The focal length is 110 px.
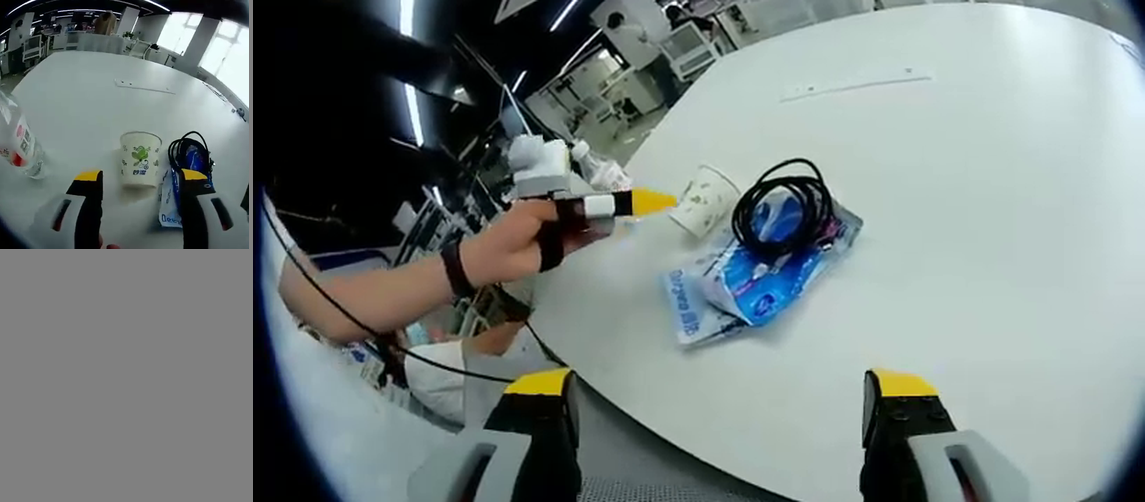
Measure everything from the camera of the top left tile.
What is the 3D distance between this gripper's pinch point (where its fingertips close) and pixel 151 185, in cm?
3.4

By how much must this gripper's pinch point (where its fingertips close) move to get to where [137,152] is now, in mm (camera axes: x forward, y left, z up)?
(25, -1, 11)

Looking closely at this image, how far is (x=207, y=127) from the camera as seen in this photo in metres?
0.349

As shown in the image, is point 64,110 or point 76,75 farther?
point 76,75

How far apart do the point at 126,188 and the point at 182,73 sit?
3.989 ft

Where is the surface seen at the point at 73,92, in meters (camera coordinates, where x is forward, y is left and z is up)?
(0.301, 0.162, 0.096)

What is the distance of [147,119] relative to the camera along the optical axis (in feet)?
0.953

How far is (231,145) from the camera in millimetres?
310

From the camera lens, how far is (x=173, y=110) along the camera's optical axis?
36.3 centimetres

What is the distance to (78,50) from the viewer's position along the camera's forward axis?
0.763m

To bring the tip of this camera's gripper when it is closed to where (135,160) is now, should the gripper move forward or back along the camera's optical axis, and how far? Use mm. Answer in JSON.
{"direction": "forward", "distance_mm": 18}

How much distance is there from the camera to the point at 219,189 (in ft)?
0.539

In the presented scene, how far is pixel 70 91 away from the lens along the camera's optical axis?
11.90 inches

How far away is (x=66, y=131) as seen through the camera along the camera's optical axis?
208 mm

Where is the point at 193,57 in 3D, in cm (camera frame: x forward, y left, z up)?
(209.7, -176.7, 182.2)

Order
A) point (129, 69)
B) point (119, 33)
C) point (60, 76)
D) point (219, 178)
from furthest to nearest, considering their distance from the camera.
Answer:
point (119, 33)
point (129, 69)
point (60, 76)
point (219, 178)

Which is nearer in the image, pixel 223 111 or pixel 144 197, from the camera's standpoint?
pixel 144 197

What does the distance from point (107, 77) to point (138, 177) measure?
1.312 ft

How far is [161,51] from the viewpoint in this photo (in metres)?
3.012

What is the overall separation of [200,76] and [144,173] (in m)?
2.686

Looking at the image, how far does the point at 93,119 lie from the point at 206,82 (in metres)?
2.796

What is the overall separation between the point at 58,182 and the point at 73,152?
6.2 centimetres

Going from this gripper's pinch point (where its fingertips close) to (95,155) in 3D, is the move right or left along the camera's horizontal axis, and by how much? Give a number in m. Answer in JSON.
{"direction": "left", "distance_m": 0.070}

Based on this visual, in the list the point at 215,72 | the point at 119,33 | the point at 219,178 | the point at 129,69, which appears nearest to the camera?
the point at 219,178

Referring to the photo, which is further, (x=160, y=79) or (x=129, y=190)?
(x=160, y=79)

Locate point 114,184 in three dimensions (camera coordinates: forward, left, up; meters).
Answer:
(0.161, 0.019, -0.098)

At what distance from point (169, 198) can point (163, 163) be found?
0.255 ft
